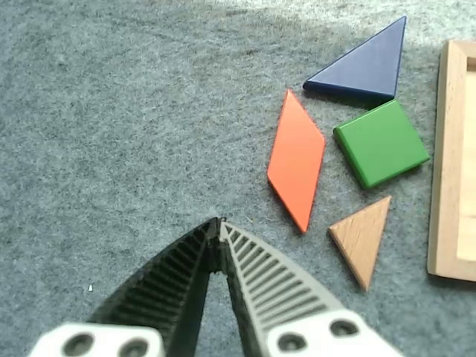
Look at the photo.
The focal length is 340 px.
The real width of the green square is roughly 1.4 in.
The range from the camera to the small tan triangle at <355, 234> is 6.5 in.
